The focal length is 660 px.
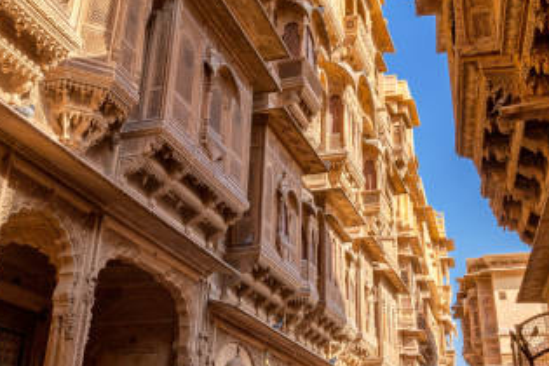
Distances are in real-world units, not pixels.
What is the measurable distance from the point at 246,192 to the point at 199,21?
12.3 feet

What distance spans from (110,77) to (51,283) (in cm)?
519

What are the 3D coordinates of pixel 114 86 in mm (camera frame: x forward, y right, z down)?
(9224, -2226, -1359)

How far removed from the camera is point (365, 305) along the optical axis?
79.3ft

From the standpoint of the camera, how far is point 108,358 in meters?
13.0

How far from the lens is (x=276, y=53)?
50.4 ft

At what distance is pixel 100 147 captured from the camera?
9842 mm

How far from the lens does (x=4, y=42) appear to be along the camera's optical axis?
798 cm

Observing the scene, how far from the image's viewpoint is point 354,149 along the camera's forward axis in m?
24.8

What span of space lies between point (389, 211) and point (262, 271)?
1695cm

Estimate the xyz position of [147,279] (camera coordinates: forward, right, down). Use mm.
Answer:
(12565, -2341, 1769)

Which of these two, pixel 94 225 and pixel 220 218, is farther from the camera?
pixel 220 218

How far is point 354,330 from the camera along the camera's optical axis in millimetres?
21505

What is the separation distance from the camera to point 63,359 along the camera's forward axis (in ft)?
29.3

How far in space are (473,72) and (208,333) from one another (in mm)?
7064

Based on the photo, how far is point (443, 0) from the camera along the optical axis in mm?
16385

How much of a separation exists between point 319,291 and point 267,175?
16.1ft

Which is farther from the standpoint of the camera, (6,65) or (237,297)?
(237,297)

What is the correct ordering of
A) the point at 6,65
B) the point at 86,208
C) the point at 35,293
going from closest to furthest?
the point at 6,65 → the point at 86,208 → the point at 35,293

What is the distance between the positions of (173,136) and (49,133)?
2478 millimetres

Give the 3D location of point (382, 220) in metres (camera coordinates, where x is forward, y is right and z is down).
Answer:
(28.32, 4.68, 1.59)

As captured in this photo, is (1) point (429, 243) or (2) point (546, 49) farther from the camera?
(1) point (429, 243)

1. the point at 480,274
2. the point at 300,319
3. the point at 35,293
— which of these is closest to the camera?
the point at 35,293
